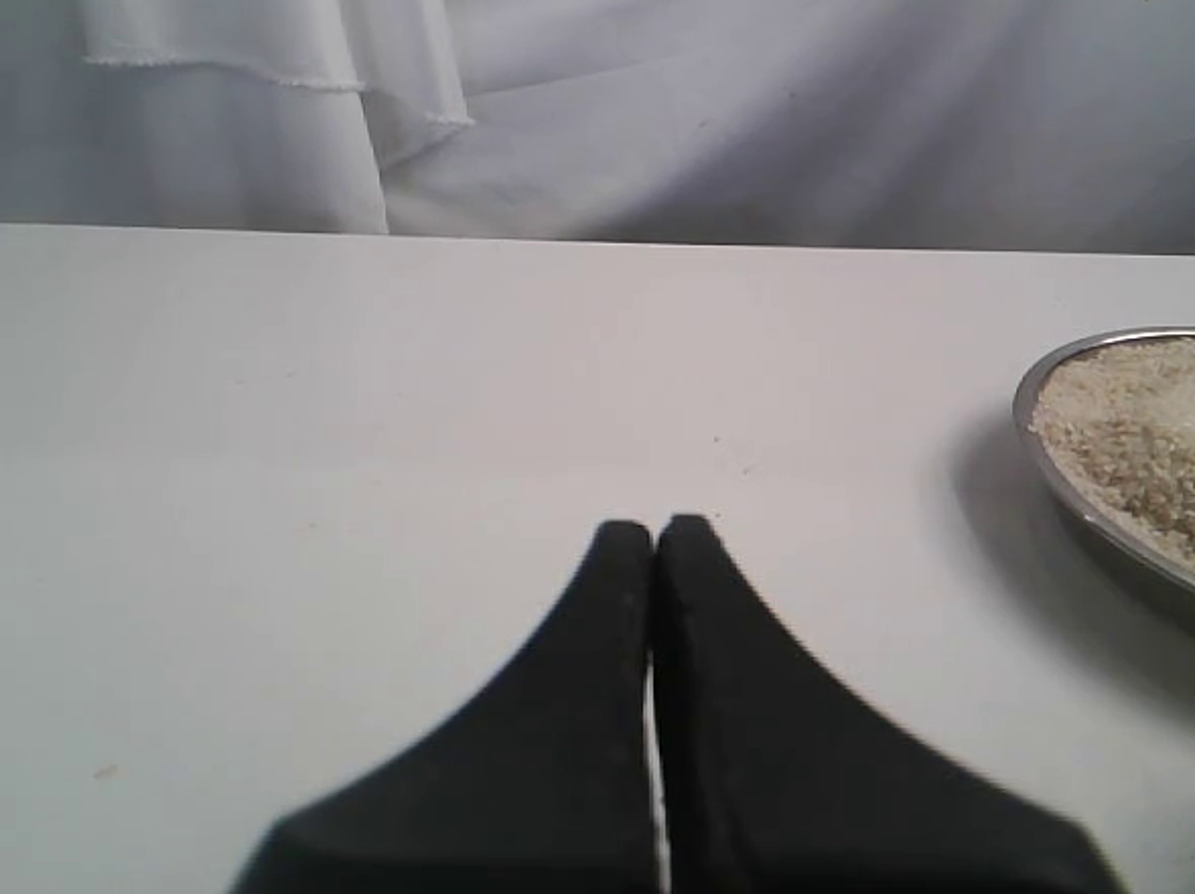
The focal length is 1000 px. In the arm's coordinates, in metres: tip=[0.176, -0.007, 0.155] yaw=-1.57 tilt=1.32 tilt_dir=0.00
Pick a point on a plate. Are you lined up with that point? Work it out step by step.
Plate: at (1058, 479)
Where the gripper would land if lowered vertically: below the image
Gap right in the image: about 0.156 m
Gap up in the image: about 0.204 m
Image right, in the arm's axes = (cos(yaw), sin(yaw)) = (cos(-1.57), sin(-1.57)) = (0.001, -1.000)
Image up, in the arm's axes = (-sin(yaw), cos(yaw)) = (1.000, 0.001)
Move = gap right * image right + gap up * image up = 0.156 * (0.001, -1.000) + 0.204 * (1.000, 0.001) = (0.204, -0.156) m
Goal = tip + move = (0.176, -0.007) + (0.204, -0.156) = (0.380, -0.163) m
Distance to move = sqrt(0.204^2 + (-0.156)^2) = 0.257 m
Lined up (within 0.02 m)? 0.257 >= 0.02, so no
